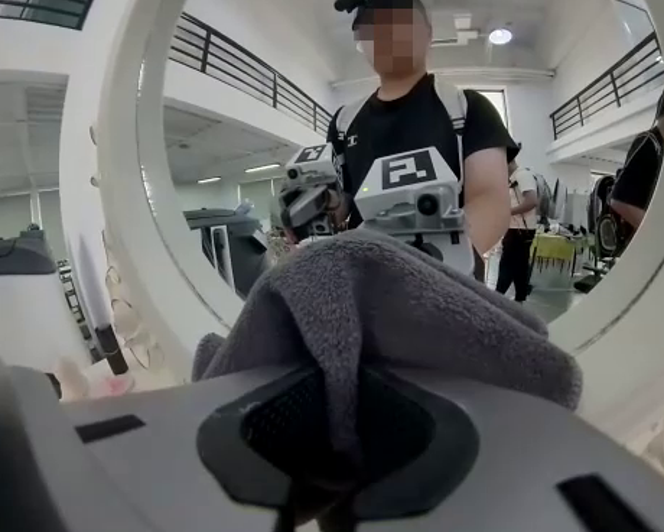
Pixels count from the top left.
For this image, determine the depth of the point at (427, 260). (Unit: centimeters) 9.6 centimeters
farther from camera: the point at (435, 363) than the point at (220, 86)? no
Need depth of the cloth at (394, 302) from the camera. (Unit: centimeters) 9.4 centimeters
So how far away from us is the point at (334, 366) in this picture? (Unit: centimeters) 8.8 centimeters
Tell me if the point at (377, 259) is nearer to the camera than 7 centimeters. no
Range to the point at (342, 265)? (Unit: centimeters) 9.8 centimeters
